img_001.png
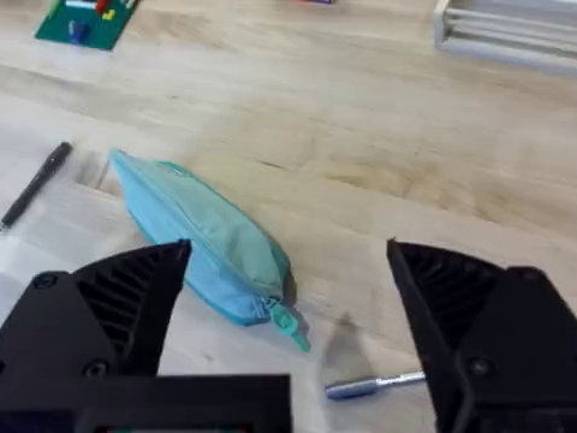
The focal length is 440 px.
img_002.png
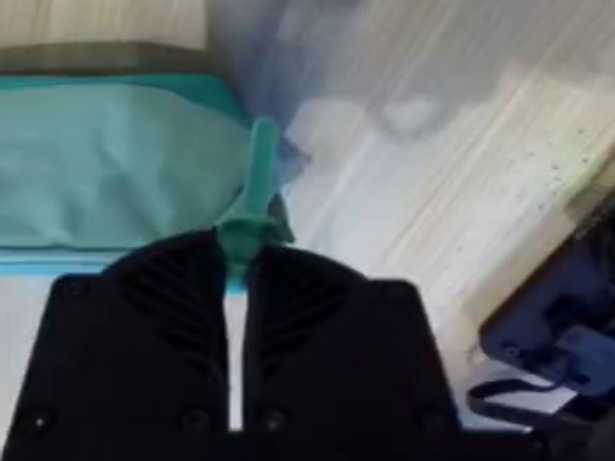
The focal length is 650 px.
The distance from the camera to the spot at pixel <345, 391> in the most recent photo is 11.8 centimetres.
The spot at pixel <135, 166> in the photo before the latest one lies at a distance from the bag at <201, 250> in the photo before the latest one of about 11.7 centimetres.
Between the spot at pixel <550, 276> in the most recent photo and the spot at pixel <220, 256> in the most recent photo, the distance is 19.3 centimetres.
